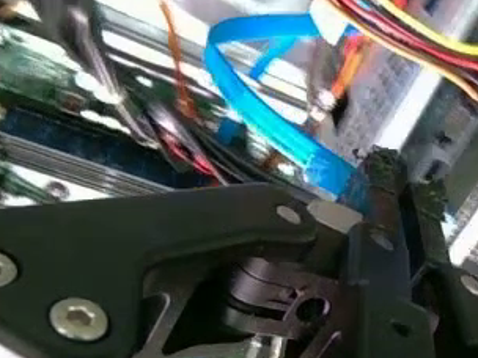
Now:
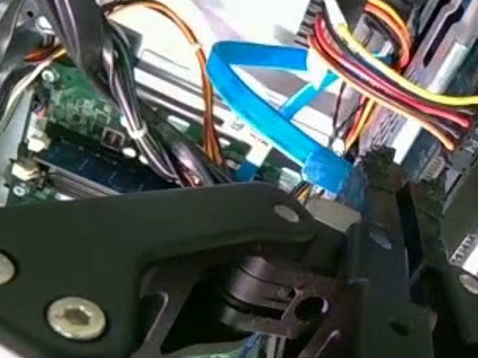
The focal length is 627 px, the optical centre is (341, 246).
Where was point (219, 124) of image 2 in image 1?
[192, 84]
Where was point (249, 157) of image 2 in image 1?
[228, 115]
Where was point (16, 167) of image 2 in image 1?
out of view
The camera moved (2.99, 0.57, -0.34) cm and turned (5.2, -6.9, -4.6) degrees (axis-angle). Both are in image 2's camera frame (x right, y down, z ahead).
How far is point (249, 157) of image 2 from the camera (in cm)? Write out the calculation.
Match in image 1: (228, 115)
Lens distortion: small
Without the rotation = (228, 115) rotated by (-5.2, 6.9, 4.6) degrees = (314, 169)
Shift in x = 314 - 249 = 65 px
Pixels from centre = 314 - 341 = -27 px
Depth = (focal length * move right - pixels from centre * move ahead) / shift = (627 * 2.99 - (-27) * (-0.34)) / 65 = (1874.73 - 9.18) / 65 = 1865.55 / 65 = 28.7 cm
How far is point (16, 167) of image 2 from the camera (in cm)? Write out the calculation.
Match in image 1: out of view, so can't triangulate
Estimated depth ~ 31.8 cm
